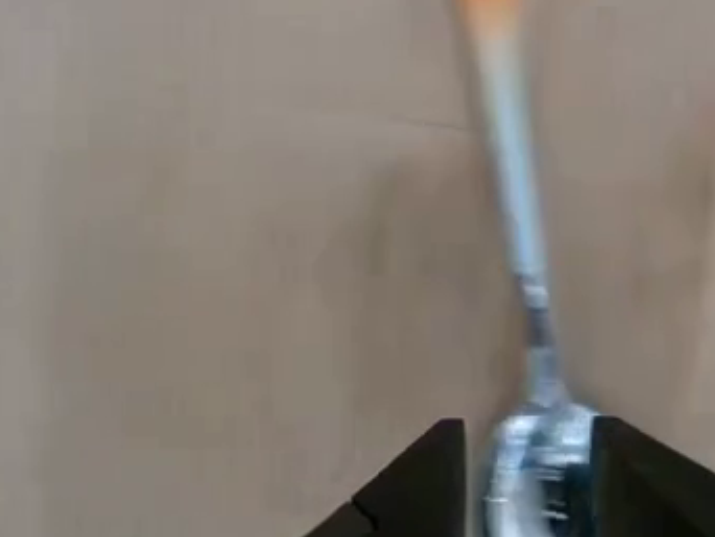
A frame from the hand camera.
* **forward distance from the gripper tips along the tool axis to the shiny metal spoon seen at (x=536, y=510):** 26 millimeters.
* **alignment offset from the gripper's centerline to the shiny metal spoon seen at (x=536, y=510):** Right 6 millimeters, then down 32 millimeters.
